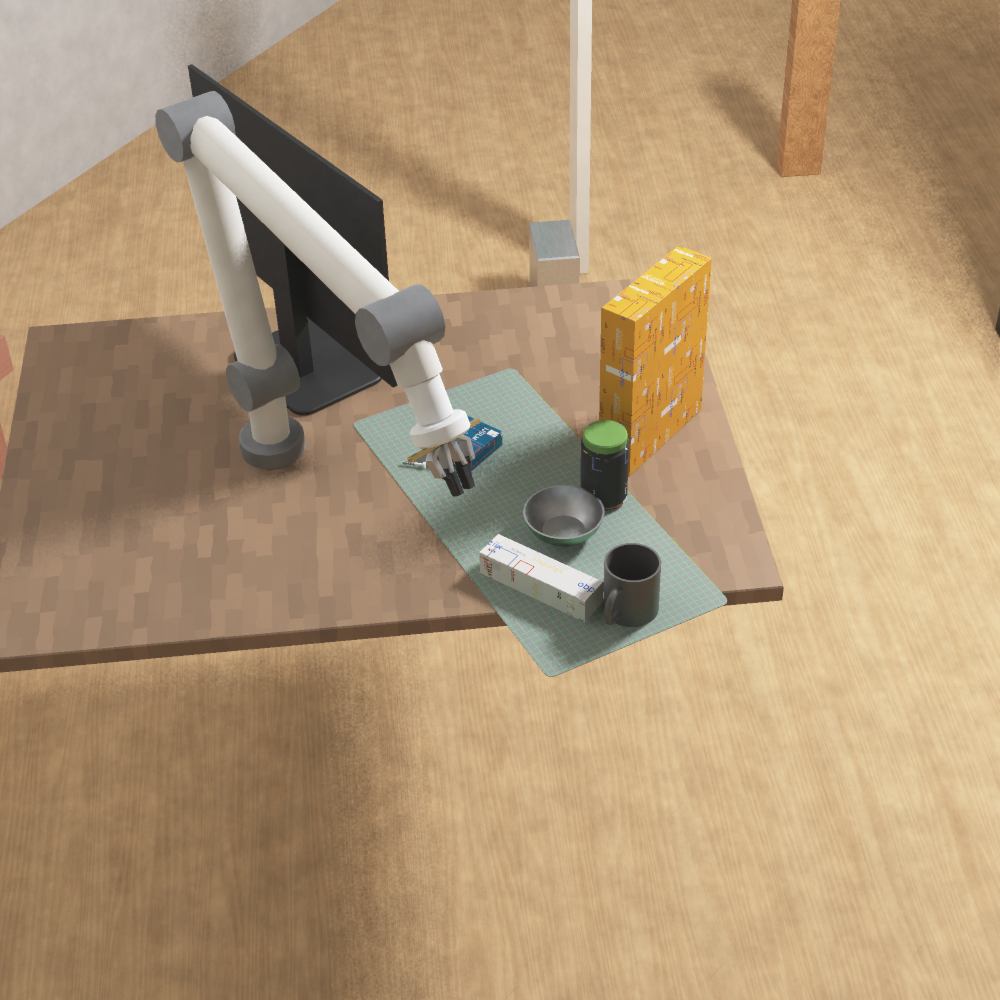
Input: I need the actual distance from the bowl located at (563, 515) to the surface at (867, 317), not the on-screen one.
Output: Approximately 2.0 meters.
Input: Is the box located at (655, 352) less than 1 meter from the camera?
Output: No.
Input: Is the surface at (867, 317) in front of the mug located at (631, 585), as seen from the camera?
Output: No.
